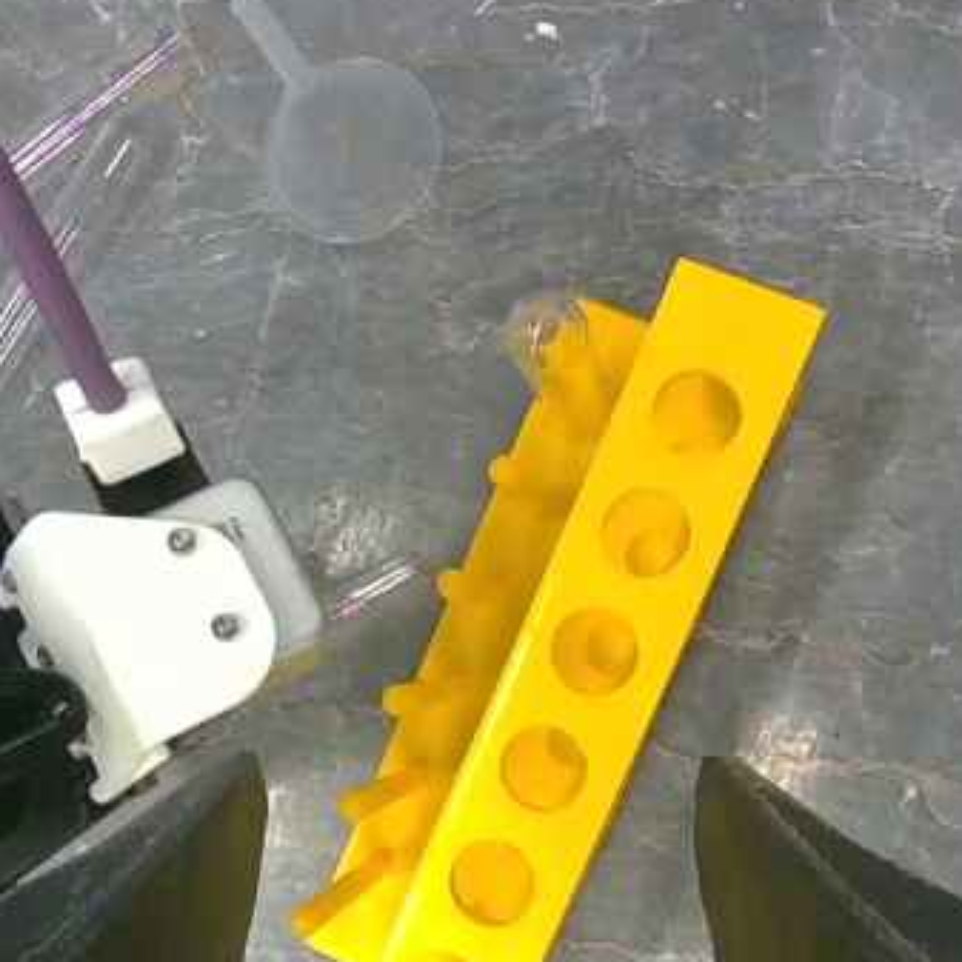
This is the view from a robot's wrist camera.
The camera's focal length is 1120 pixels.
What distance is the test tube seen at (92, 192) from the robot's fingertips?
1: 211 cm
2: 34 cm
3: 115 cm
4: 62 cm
2
